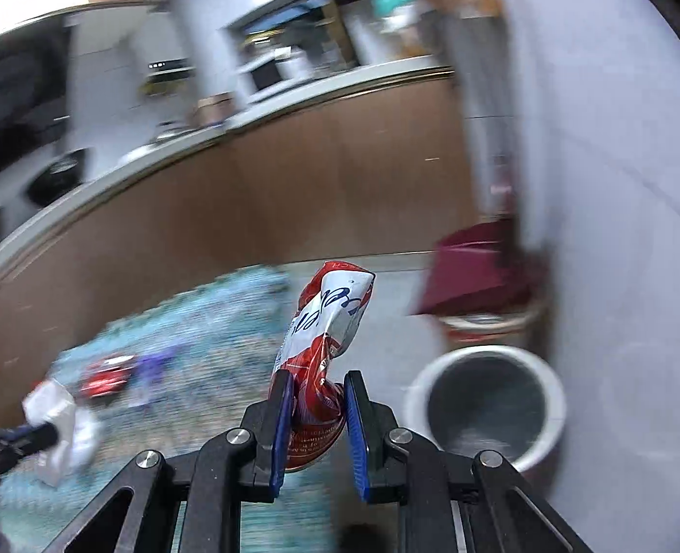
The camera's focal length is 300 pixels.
- Measured from the camera, is the surface at 234,275 farther than the red-and-white snack wrapper near 328,325? Answer yes or no.
= Yes.
- Of the surface at 521,297 and the surface at 141,163, which sits deeper in the scene?
= surface at 141,163
- The surface at 547,250: less than 100 cm from camera? Answer yes or no.
= Yes.
- I'm wondering how far the surface at 521,297 is from the red-and-white snack wrapper near 328,325. Give it in centimetres. Leave out the unit.
= 53.4
- Which sits closer to the camera, the surface at 369,218 or the surface at 166,202, in this frame?
= surface at 166,202
- How far from the camera would you say the surface at 204,262 is? Give it in centimetres. Leave out the unit.
= 99.1
